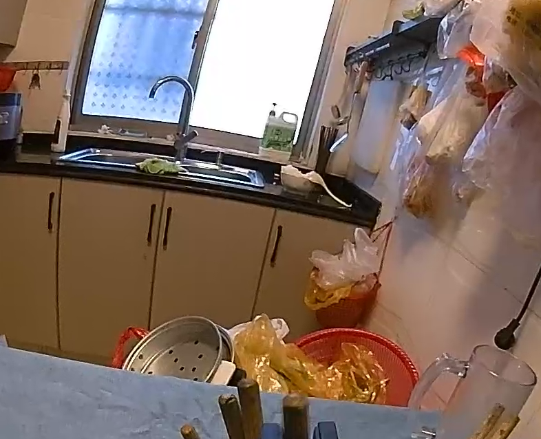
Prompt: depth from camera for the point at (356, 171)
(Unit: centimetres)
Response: 177

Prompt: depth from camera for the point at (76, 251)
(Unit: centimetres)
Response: 139

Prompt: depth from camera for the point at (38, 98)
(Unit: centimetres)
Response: 174

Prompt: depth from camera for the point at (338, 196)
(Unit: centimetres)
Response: 157

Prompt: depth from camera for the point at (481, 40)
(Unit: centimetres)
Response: 53

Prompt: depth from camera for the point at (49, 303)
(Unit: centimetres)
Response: 143

